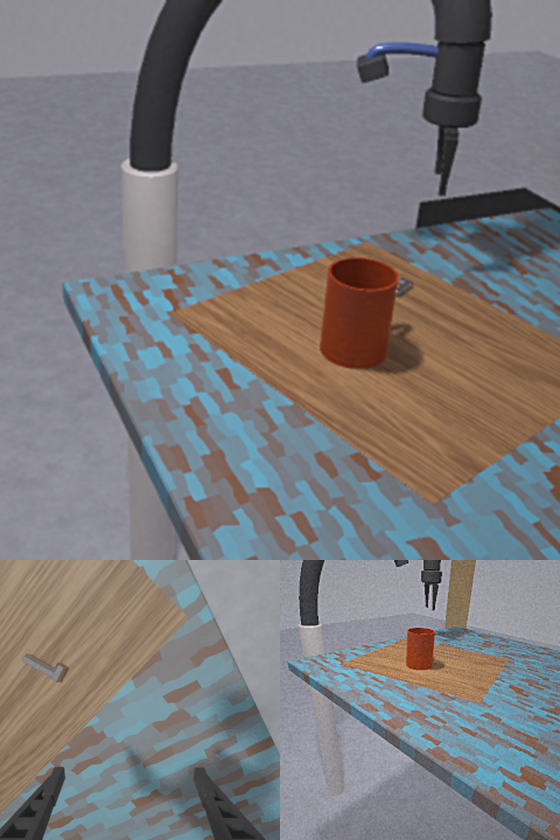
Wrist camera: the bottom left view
**How far is the hex key located at (45, 668) from the spot at (143, 821)?**
22.1 cm

**What is the Euclidean distance between the spot at (244, 783) and the spot at (6, 784)?**
27.9 cm

**Tell me the distance from the camera to the hex key located at (45, 668).**
24.3 cm

